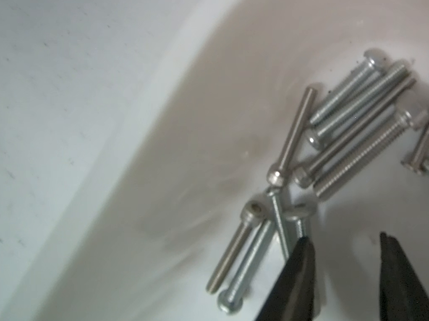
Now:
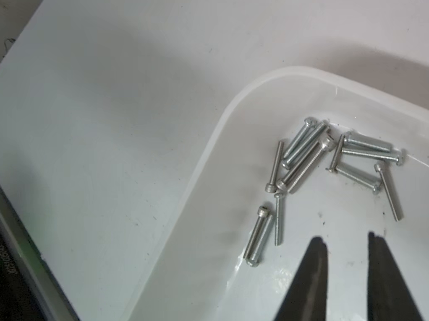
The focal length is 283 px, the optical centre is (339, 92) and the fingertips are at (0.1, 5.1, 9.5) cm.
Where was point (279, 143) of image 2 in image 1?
[306, 93]
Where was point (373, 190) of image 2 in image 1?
out of view
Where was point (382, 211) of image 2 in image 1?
out of view
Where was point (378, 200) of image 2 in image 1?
out of view
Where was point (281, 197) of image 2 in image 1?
[296, 194]
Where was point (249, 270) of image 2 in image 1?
[223, 320]
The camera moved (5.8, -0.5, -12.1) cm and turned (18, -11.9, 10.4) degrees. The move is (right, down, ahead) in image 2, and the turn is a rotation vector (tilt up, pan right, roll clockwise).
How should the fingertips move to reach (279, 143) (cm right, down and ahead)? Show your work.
In image 1: (306, 93)
Lens distortion: small
Without the rotation = (306, 93) rotated by (-18, 11.9, -10.4) degrees = (374, 186)
Disparity in x = 374 - 279 = 95 px
Pixels from centre = 374 - 339 = 35 px
Depth = (focal length × move right - pixels from centre × move ahead) / disparity = (283 × 5.8 - 35 × (-12.1)) / 95 = (1641.4 - (-423.5)) / 95 = 2064.9 / 95 = 21.7 cm
Right of the camera ≈ -4.6 cm
Down from the camera ≈ 3.7 cm
Offset = (right, down, depth) - fingertips = (-4.6, 3.7, 21.7) - (0.1, 5.1, 9.5) = (-4.7, -1.4, 12.2) cm
Between the fingers? no
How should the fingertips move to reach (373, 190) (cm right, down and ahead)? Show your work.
In image 1: out of view, so can't triangulate
Depth ≈ 18.5 cm
Right of the camera ≈ 2.2 cm
Down from the camera ≈ 6.0 cm
Offset = (right, down, depth) - fingertips = (2.2, 6.0, 18.5) - (0.1, 5.1, 9.5) = (2.1, 0.9, 9.0) cm
Between the fingers? no
